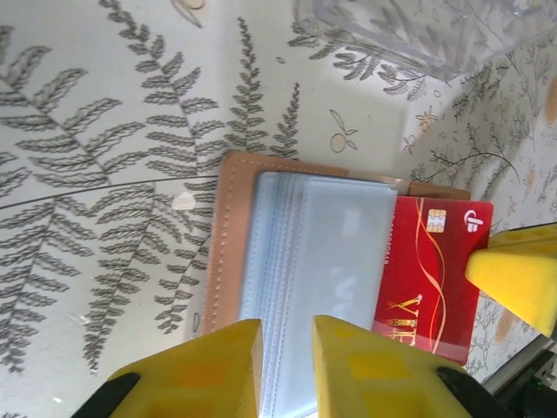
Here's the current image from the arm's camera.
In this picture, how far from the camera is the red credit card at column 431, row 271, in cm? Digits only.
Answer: 16.0
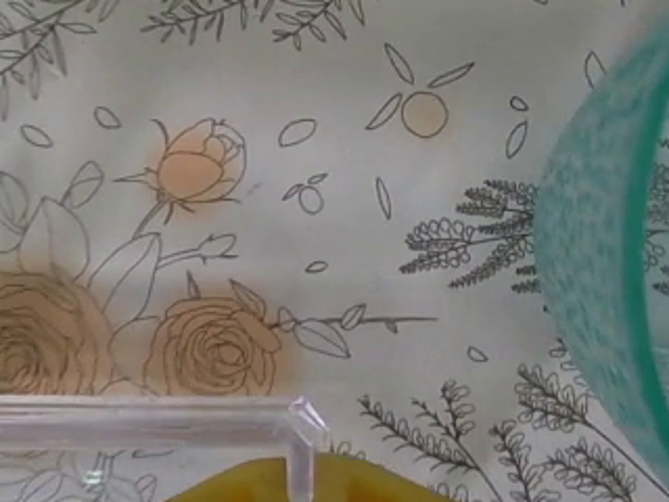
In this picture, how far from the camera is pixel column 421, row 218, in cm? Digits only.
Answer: 16.5
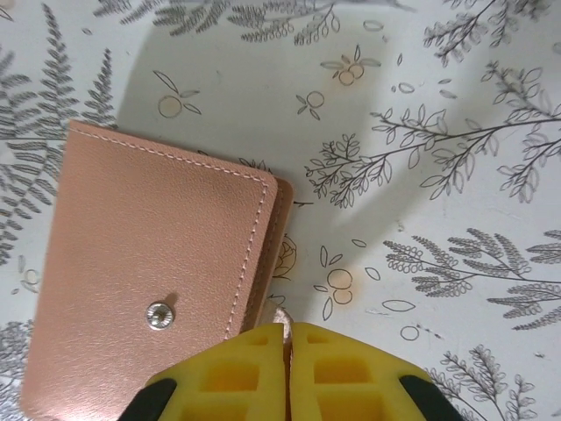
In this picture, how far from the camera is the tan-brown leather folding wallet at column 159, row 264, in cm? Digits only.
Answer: 10.5
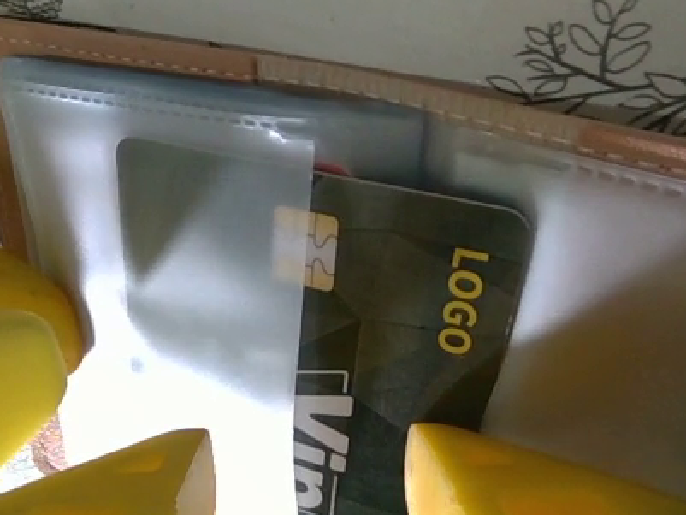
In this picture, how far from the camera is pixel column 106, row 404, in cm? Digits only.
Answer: 13.2
